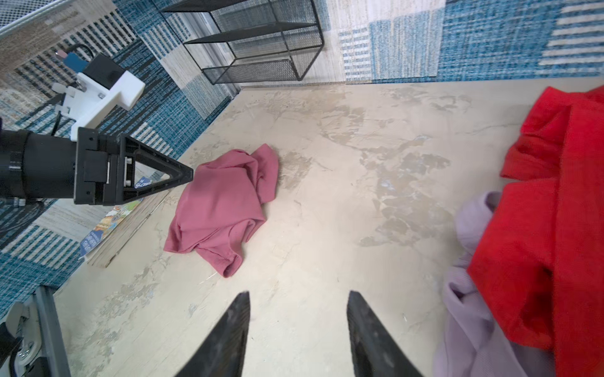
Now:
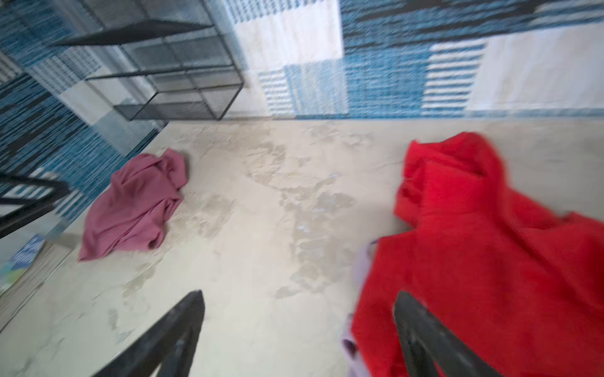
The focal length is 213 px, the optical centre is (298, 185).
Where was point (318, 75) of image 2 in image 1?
[409, 31]
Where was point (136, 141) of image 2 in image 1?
[213, 106]
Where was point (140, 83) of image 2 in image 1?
[220, 50]
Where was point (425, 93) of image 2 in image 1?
[548, 46]
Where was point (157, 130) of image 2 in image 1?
[230, 97]
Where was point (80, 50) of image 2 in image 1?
[176, 19]
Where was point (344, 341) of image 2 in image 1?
[451, 286]
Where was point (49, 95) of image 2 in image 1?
[154, 59]
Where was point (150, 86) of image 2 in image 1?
[228, 53]
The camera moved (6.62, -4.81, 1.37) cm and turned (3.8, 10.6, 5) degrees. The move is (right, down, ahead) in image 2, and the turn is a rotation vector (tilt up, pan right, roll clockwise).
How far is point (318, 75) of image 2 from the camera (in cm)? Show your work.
In image 1: (409, 31)
Lens distortion: small, but non-square pixels can throw off triangulation
Depth ~ 43.5 cm
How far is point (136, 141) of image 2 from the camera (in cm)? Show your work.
In image 1: (213, 106)
Lens distortion: small
With the camera's turn undone = (213, 106) rotated by (-3.8, -10.6, -5) degrees = (159, 125)
Parallax in x = 159 - 136 = 23 px
Pixels from centre = 159 - 298 = -139 px
Depth = (focal length * move right - pixels from centre * move ahead) / parallax = (213 * 6.62 - (-139) * 1.37) / 23 = (1410.06 - (-190.43)) / 23 = 1600.49 / 23 = 69.6 cm
